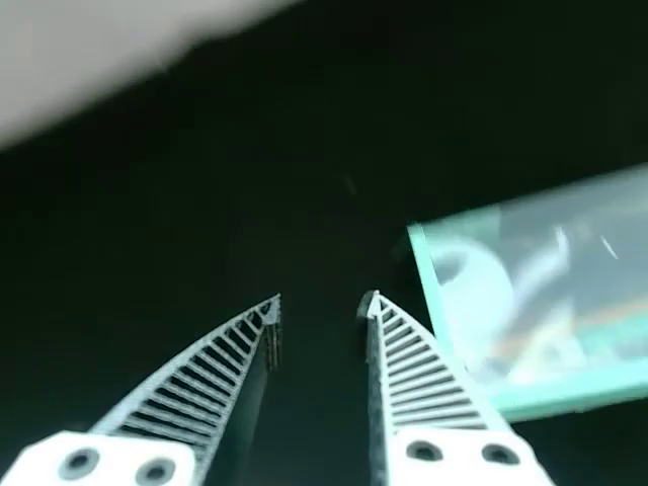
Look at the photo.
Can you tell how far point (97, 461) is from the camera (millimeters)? Around 71 millimeters.
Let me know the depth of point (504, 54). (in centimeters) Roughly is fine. Around 36 centimeters.
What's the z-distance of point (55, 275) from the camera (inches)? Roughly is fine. Around 17 inches.
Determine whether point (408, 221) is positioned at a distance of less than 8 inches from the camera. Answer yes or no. No.
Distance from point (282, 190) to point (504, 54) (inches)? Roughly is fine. Around 8 inches.
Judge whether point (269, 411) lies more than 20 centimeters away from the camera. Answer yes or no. Yes.
